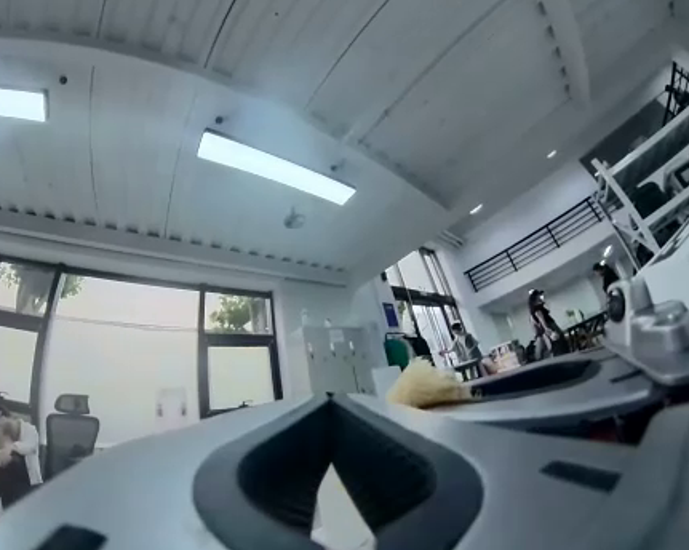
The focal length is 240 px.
Between the point at x=195, y=219 and the point at x=205, y=69, the one lying at greater depth is the point at x=195, y=219.
In camera coordinates, the point at x=389, y=259 has a depth of 3.41 m.
A straight line from the point at x=211, y=378 to the point at x=195, y=219 would be 1.71 m long.
The estimated depth of the point at x=387, y=283 from the camera is 4.70 m.
The point at x=370, y=326 sits 3.30 m from the camera.
The range from the camera to the point at x=208, y=157 is 1.26 m.
The point at x=211, y=378 sits 2.29 m from the camera.
